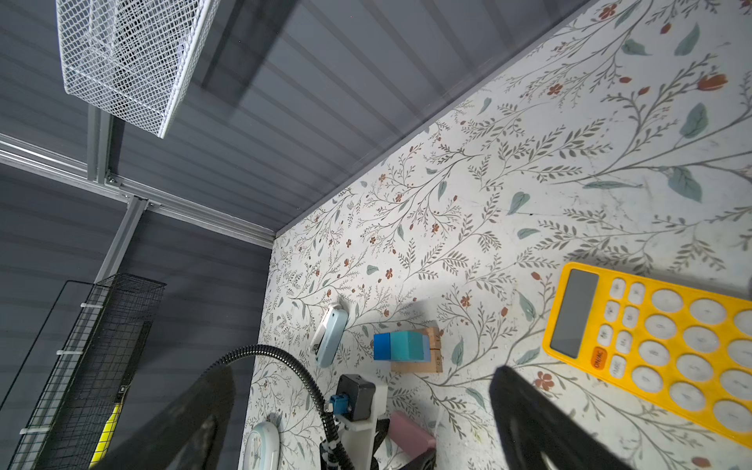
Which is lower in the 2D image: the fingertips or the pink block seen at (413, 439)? the pink block seen at (413, 439)
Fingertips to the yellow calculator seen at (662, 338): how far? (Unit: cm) 25.3 cm
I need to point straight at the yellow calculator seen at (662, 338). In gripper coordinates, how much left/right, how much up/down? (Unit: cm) right by 22.9 cm and down by 7.1 cm
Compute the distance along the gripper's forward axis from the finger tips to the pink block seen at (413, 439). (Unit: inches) 4.5 in
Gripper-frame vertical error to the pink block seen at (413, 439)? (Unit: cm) down by 26.8 cm
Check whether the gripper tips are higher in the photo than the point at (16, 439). yes
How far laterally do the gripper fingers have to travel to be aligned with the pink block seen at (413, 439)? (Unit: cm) right by 6.4 cm
